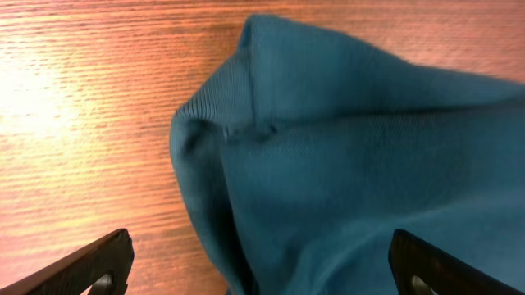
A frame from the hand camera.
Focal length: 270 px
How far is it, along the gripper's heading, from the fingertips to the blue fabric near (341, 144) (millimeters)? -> 60 mm
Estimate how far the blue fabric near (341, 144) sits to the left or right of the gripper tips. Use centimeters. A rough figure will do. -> right: 4 cm
